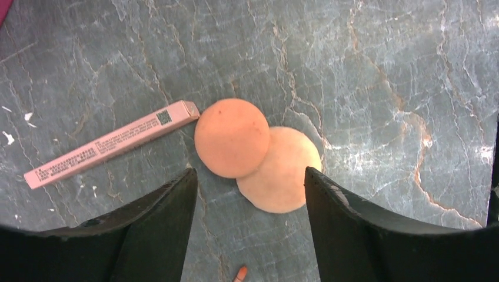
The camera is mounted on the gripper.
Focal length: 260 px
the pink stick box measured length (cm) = 13.0
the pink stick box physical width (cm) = 1.5
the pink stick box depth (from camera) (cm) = 16.1
